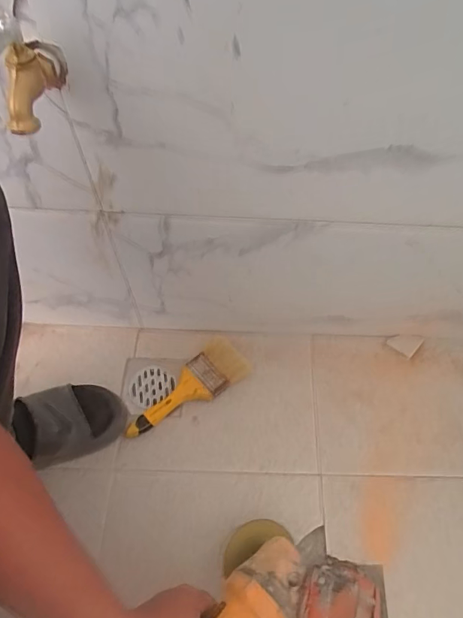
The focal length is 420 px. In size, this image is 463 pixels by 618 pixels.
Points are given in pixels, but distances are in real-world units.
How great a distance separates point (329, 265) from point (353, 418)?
24.6cm

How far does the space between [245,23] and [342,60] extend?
13.3cm

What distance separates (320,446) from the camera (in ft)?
1.988

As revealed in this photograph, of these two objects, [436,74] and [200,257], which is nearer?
[436,74]

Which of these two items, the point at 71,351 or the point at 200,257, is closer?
the point at 200,257

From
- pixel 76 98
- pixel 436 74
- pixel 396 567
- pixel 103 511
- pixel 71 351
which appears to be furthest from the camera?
pixel 71 351

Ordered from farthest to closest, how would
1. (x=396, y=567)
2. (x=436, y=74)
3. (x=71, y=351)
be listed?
1. (x=71, y=351)
2. (x=396, y=567)
3. (x=436, y=74)

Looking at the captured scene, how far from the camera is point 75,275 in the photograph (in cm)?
60.6

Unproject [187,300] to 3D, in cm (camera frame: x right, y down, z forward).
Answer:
(-6.5, -1.0, 64.2)

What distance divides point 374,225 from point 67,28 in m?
0.349

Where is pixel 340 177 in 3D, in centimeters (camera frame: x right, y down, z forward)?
(11.6, -13.5, 45.7)

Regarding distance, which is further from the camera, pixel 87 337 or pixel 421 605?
pixel 87 337

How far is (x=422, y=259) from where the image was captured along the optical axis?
54.3cm

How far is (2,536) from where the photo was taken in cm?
29.8

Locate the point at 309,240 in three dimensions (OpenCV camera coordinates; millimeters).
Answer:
(97, -82, 529)

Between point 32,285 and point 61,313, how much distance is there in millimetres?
85

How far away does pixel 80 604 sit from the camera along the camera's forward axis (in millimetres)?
306

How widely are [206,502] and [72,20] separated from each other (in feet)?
1.766

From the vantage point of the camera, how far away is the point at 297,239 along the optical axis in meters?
0.529

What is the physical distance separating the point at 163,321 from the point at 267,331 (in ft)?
0.568

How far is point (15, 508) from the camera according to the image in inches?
12.13

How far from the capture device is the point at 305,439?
61.2cm

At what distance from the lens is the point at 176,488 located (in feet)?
1.882
